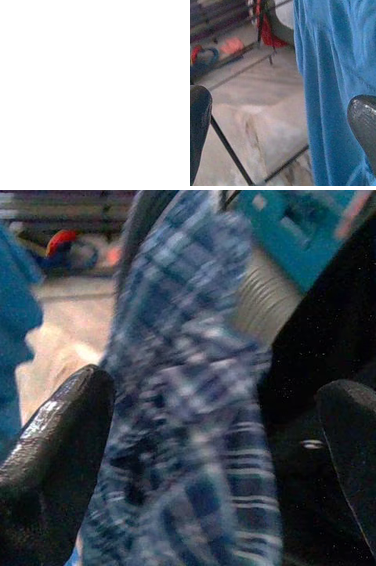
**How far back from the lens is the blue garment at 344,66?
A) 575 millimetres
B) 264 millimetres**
B)

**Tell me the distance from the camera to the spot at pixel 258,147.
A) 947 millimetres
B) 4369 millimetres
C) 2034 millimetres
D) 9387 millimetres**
A)

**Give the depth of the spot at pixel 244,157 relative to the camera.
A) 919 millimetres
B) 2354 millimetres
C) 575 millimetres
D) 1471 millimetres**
A)

